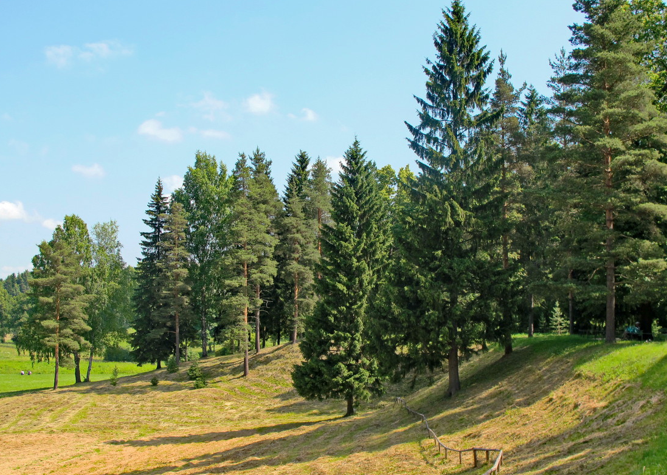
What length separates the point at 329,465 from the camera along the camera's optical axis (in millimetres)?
18162

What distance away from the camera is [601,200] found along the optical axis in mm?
19436

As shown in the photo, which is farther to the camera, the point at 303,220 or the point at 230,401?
the point at 303,220

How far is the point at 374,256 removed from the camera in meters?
30.8

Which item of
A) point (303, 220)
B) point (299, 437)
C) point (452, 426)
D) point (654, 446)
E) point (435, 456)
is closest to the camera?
point (654, 446)

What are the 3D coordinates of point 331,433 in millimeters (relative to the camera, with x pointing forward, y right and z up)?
(25014, -98, -10587)

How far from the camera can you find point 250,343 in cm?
5032

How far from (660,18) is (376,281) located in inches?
832

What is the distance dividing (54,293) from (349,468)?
1707 inches

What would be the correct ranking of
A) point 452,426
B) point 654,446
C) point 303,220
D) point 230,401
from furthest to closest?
point 303,220, point 230,401, point 452,426, point 654,446

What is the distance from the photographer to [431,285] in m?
22.9

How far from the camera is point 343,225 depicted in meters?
29.4

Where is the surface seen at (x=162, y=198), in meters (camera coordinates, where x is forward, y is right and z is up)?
(60.48, -22.33, 5.03)

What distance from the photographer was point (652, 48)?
20.3 meters

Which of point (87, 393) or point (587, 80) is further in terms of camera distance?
point (87, 393)

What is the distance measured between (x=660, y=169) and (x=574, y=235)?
15.5ft

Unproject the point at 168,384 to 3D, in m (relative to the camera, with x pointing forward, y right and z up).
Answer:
(44.96, -16.04, -14.25)

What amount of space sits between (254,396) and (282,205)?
65.1 feet

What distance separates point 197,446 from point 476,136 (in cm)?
2334

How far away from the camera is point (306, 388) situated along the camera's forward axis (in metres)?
28.1

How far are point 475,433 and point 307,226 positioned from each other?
3436 cm

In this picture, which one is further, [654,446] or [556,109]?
[556,109]

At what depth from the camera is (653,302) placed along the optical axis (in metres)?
23.1
